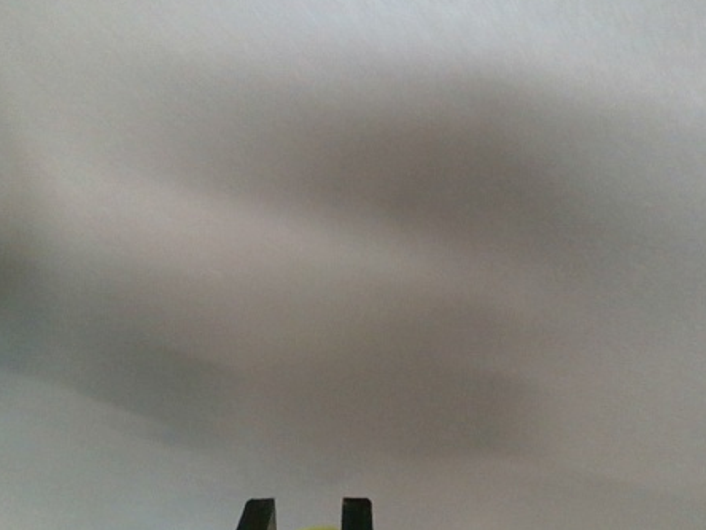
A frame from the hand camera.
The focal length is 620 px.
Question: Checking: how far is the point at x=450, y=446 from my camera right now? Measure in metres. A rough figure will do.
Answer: The depth is 0.20 m.

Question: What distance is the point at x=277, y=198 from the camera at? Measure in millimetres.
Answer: Looks like 181 mm.

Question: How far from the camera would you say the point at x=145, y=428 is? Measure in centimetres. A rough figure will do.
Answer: The depth is 22 cm.

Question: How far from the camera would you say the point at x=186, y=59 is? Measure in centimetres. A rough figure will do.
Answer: It's roughly 17 cm from the lens.

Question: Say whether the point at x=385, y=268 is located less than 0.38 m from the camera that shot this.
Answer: yes

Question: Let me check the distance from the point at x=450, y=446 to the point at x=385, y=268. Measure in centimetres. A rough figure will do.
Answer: Estimated: 7 cm.

